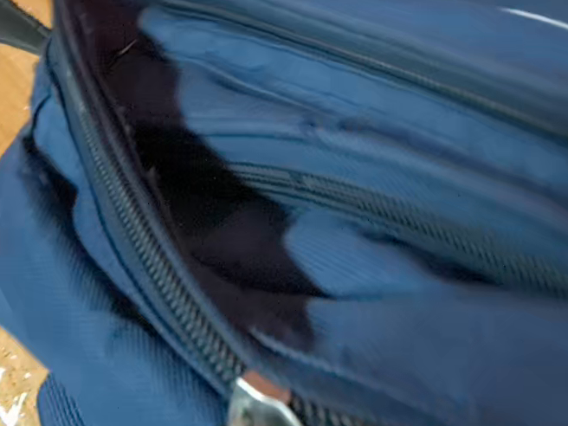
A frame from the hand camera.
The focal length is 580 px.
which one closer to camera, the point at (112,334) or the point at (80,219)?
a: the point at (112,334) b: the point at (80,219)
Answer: a
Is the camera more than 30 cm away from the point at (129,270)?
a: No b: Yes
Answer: a
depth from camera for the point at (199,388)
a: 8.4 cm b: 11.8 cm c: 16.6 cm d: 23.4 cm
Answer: b
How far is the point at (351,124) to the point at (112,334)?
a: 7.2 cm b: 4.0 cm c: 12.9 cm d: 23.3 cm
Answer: a
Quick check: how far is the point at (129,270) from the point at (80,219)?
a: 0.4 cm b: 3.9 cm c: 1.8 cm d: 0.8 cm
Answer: b
